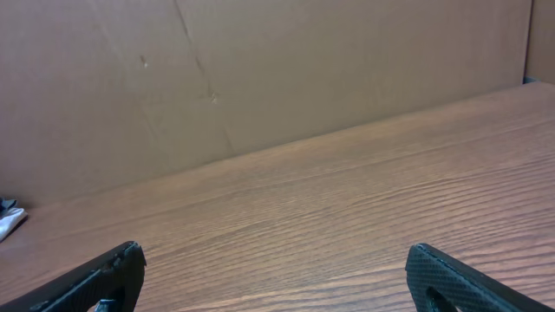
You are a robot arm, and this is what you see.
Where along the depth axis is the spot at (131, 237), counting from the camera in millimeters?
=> 465mm
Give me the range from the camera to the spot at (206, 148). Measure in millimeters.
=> 644mm
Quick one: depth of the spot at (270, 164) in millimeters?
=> 575mm
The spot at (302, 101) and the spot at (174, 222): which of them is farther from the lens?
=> the spot at (302, 101)
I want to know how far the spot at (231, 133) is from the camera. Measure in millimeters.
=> 633mm
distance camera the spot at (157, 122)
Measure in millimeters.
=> 607mm
